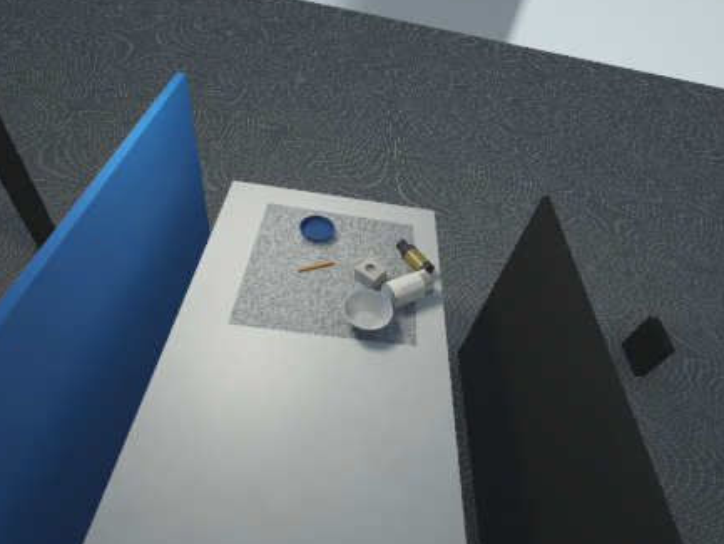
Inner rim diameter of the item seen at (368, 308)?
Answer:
approx. 0.111 metres
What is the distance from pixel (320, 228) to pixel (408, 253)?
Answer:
approx. 0.258 metres
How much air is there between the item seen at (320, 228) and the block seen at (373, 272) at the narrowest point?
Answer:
approx. 0.126 metres
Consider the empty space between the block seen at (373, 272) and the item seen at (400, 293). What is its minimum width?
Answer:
approx. 0.021 metres
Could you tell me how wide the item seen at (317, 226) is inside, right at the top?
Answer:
approx. 0.087 metres
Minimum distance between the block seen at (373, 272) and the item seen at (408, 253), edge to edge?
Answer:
approx. 0.078 metres
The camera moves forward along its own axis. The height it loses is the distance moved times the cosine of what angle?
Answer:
approx. 43 deg
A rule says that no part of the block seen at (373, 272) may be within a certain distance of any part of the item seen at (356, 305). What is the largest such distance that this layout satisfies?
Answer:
approx. 0.038 metres
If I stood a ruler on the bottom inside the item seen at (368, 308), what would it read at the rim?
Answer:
approx. 0.044 metres
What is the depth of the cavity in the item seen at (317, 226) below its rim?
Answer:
approx. 0.020 metres
